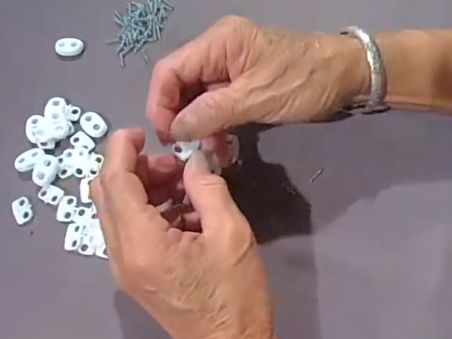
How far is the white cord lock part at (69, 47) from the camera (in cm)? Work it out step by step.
Edges: (54, 46), (84, 46)
True size ≈ 2.4 cm
Apparent size = 84 − 54 = 30 px
Focal length ≈ 440 px
Depth = focal length × true size / apparent size = 440 × 2.4 / 30 = 35.2 cm
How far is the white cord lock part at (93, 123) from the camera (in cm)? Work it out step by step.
Edges: (83, 114), (104, 135)
True size ≈ 2.2 cm
Apparent size = √((104 − 83)² + (135 − 114)²) = 30 px
Depth = focal length × true size / apparent size = 440 × 2.2 / 30 = 32.3 cm
